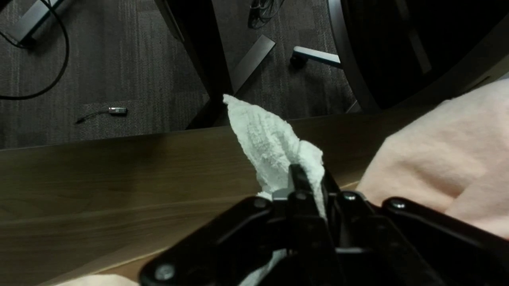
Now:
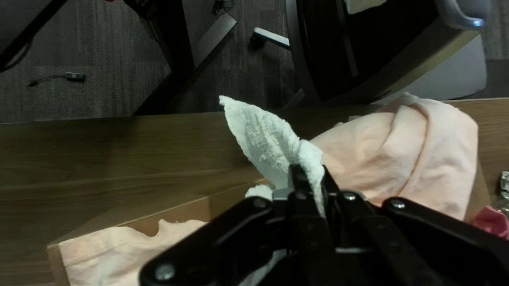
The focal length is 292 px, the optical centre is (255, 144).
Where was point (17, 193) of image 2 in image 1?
[31, 228]
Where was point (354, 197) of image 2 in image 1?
on the gripper
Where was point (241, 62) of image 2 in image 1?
[281, 84]
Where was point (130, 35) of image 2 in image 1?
[169, 67]
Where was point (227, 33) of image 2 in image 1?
[266, 56]
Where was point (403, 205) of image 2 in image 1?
on the gripper
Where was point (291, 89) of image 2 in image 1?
[338, 109]
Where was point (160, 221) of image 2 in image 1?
hidden
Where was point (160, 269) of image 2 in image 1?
on the gripper
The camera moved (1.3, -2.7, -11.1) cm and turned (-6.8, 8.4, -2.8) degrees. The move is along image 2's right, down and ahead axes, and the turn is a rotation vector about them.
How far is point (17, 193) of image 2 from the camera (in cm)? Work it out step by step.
In image 1: (31, 228)
Lens distortion: small
Corrected for the turn = (31, 228) rotated by (6.8, -8.4, 2.8) degrees = (-42, 187)
Parallax in x = -42 - 17 = -59 px
Pixels from centre = -42 - 255 = -297 px
Depth = (focal length · move right - pixels from centre · move ahead) / parallax = (292 · 1.3 - (-297) · (-11.1)) / (-59) = (379.6 - 3296.7) / (-59) = -2917.1 / (-59) = 49.4 cm
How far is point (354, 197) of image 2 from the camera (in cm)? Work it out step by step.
In image 1: it moves with the camera, so can't triangulate
Depth ≈ 12.8 cm
